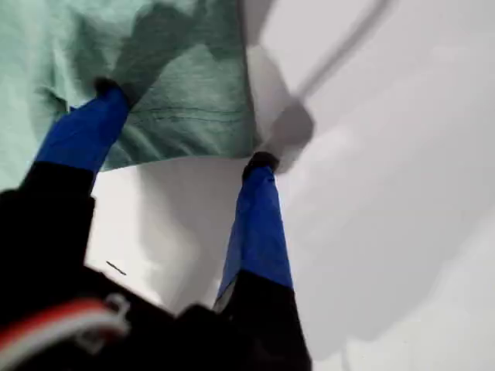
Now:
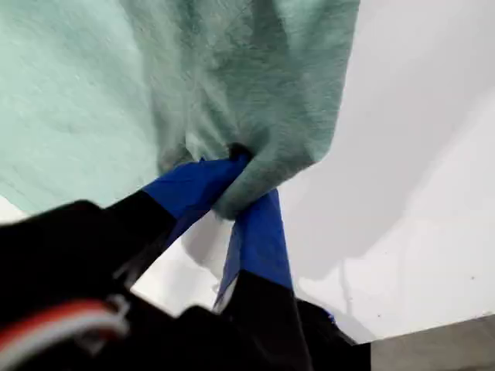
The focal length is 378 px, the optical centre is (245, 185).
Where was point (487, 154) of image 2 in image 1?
out of view
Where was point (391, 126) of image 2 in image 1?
[393, 198]
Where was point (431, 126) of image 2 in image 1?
[439, 201]
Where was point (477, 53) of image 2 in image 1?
out of view
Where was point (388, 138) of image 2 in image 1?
[389, 210]
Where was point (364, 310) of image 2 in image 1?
out of view
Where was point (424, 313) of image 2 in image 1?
out of view
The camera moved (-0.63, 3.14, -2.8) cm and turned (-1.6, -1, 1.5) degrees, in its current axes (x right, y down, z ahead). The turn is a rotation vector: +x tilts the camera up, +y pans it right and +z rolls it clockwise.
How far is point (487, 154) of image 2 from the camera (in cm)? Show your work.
Match in image 1: out of view, so can't triangulate
Depth by eye ≈ 20.7 cm
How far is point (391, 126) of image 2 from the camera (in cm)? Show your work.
Match in image 1: (393, 198)
Lens distortion: small
Corrected for the turn = (393, 198) rotated by (1.6, 1, -1.5) degrees = (401, 184)
Shift in y = 184 − 126 = 58 px
Pixels from centre = 184 − 185 = -1 px
Depth = (focal length × move down − pixels from centre × move ahead) / shift = (378 × 3.14 − (-1) × (-2.8)) / 58 = (1186.92 − 2.8) / 58 = 1184.12 / 58 = 20.4 cm
